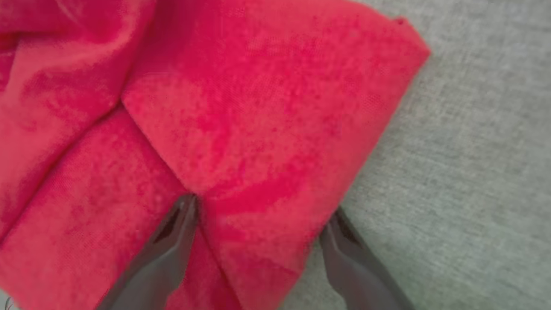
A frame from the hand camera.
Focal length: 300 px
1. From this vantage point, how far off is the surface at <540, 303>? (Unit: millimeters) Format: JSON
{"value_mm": 78}
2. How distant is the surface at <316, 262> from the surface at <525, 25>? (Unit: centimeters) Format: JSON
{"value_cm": 8.5}
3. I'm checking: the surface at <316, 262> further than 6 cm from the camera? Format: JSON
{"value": true}
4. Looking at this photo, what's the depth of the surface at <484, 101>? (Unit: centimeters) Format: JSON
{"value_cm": 8.2}
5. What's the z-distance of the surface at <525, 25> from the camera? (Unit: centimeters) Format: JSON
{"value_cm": 7.8}
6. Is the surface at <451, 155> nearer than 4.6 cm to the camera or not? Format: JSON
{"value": false}
